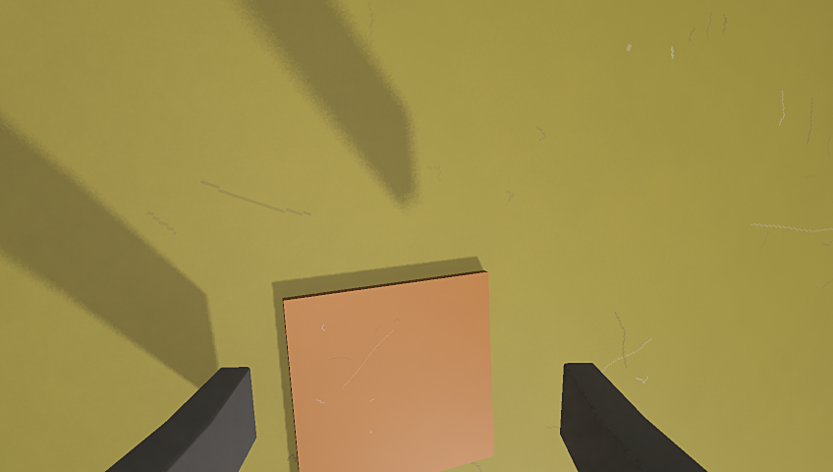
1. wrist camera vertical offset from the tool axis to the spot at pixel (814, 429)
down: 0.064 metres
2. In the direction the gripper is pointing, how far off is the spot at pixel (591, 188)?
approximately 0.049 metres
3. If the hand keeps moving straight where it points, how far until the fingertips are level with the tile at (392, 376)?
approximately 0.019 metres
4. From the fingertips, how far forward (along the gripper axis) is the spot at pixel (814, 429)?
approximately 0.084 metres
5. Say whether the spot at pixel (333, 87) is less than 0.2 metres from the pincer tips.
yes
